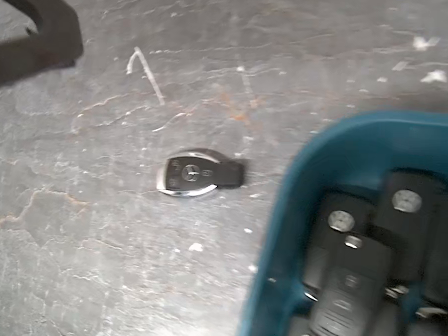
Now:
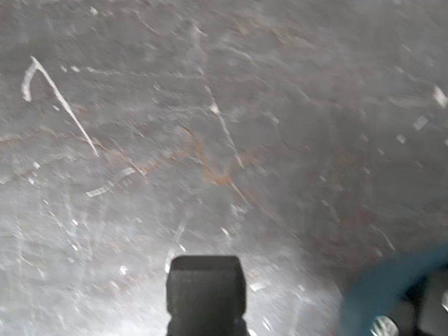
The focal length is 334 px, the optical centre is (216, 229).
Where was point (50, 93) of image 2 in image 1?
[142, 68]
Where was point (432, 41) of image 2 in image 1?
[414, 0]
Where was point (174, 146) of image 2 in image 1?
[210, 96]
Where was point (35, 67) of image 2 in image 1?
[136, 53]
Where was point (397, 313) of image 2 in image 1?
[353, 209]
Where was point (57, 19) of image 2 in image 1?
[152, 22]
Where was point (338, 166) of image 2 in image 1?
[327, 103]
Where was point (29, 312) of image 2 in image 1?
[110, 206]
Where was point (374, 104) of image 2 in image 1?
[360, 54]
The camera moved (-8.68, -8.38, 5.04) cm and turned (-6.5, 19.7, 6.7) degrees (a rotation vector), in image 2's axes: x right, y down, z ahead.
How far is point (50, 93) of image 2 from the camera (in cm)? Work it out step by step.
In image 1: (142, 68)
Lens distortion: small, but non-square pixels can throw off triangulation
Depth by eye ≈ 20.6 cm
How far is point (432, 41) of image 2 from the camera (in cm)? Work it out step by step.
In image 1: (414, 0)
Lens distortion: small, but non-square pixels can throw off triangulation
Depth by eye ≈ 18.8 cm
